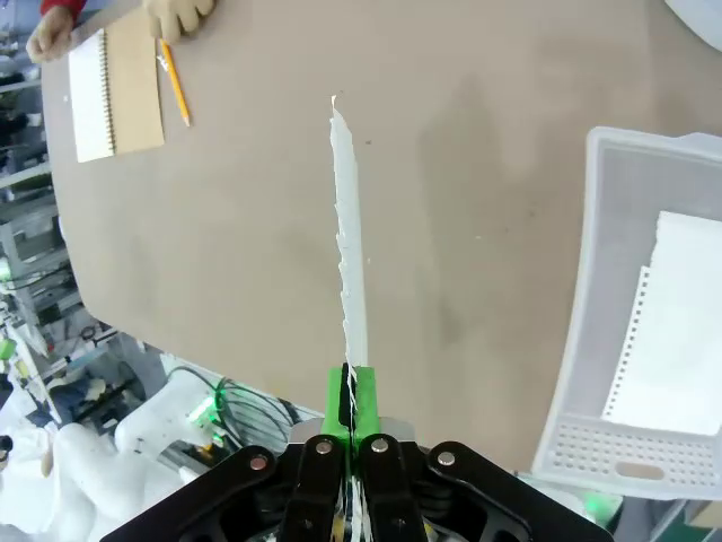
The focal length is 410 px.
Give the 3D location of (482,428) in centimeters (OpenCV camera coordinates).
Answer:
(13.3, 16.0, 41.5)

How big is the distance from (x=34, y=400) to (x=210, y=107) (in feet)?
8.986

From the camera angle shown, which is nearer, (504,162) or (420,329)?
(504,162)

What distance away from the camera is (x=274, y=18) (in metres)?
0.340

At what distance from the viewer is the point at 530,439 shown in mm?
391

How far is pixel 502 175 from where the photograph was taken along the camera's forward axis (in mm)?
309

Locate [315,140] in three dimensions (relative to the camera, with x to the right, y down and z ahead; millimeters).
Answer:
(-43, -135, 377)

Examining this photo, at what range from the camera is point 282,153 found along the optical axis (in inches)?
15.68

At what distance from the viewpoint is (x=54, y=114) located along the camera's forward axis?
607 mm

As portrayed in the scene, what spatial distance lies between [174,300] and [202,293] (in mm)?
83

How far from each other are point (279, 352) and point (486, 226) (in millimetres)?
314

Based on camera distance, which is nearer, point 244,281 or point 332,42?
point 332,42

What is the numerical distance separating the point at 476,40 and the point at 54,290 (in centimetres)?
264.2

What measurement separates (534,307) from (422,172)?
0.503 feet

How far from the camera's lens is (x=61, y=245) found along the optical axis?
90.84 inches

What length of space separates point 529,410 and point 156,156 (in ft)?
1.808

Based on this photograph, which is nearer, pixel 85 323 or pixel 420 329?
pixel 420 329

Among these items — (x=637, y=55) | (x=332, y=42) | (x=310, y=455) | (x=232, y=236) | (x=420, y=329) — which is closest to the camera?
(x=310, y=455)

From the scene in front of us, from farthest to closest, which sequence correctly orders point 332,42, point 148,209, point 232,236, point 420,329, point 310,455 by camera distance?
point 148,209
point 232,236
point 420,329
point 332,42
point 310,455

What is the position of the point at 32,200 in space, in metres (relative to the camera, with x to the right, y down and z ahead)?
(-2.237, -0.551, 2.119)

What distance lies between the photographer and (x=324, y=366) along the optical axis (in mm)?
488

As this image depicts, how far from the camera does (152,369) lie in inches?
104.18

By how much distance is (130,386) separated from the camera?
2995 mm
